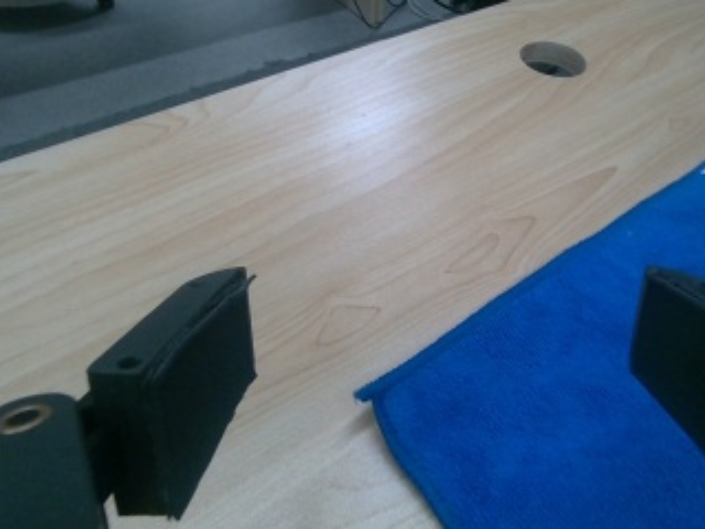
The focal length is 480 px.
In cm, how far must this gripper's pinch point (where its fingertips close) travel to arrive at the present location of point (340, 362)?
9.2

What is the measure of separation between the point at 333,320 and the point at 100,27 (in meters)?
1.65

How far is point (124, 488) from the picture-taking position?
0.226ft

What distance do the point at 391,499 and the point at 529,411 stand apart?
0.06 metres

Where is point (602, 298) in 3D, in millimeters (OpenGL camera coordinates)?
(114, -16, -209)

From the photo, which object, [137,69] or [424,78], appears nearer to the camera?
[424,78]

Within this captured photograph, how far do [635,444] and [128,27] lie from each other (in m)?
1.72

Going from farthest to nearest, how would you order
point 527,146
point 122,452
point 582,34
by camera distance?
1. point 582,34
2. point 527,146
3. point 122,452

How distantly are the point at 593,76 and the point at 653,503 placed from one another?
0.28 m

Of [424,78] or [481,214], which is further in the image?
[424,78]

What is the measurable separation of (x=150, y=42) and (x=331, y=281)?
150.3cm

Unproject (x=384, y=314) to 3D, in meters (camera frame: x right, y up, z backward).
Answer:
(0.014, -0.022, -0.209)

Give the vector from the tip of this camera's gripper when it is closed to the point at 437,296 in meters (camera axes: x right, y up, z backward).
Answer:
(0.020, -0.007, -0.103)

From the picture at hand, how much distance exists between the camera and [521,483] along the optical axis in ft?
0.54

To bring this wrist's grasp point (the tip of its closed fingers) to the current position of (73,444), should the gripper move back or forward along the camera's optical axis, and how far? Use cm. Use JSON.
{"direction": "back", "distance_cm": 5.4}

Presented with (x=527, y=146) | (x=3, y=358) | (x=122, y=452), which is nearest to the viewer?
(x=122, y=452)

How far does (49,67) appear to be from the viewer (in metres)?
1.36

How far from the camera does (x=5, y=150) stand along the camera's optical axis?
1.16 m

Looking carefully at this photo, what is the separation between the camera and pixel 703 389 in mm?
74

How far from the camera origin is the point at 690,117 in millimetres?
300

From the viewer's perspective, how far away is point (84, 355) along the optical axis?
7.83 inches

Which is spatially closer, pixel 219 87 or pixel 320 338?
pixel 320 338

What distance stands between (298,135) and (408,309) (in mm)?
132

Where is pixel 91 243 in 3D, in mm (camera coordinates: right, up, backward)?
(-122, 10, -234)

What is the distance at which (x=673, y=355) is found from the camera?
0.08m

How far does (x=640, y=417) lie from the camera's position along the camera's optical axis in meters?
0.18

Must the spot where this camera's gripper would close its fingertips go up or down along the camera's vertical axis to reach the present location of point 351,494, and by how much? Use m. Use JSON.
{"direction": "down", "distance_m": 0.072}
